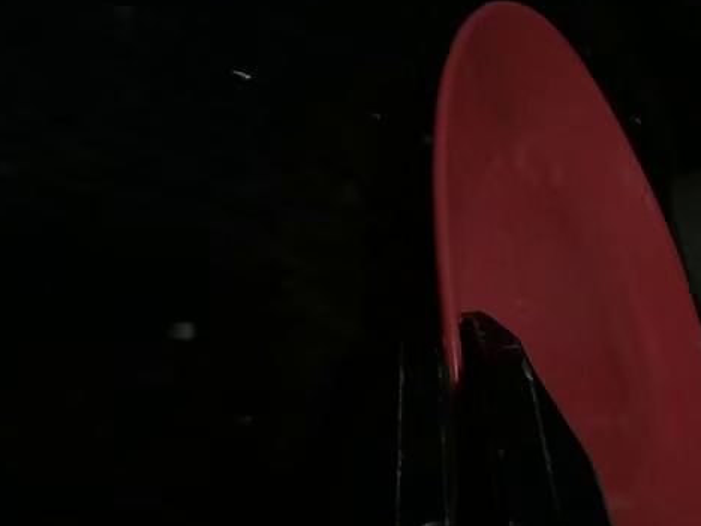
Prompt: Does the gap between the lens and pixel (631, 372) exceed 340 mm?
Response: no

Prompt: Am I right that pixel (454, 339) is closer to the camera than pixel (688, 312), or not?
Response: yes

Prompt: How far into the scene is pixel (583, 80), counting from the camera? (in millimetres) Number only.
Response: 191

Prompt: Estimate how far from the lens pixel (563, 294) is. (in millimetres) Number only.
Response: 200

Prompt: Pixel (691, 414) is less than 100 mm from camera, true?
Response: no

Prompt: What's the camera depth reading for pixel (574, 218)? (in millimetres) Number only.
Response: 213

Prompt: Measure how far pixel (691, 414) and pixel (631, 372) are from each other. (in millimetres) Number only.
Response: 28

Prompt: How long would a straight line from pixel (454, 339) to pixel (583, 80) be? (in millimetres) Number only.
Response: 139

